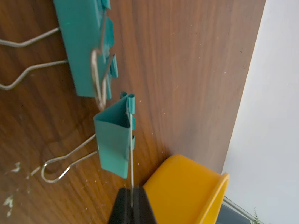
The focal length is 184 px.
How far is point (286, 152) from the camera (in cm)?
50.5
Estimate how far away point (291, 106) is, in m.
0.439
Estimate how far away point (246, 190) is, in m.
0.679
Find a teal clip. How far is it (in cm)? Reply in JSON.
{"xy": [113, 142], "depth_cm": 10.8}
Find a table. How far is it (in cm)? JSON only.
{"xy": [193, 21], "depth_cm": 18.3}
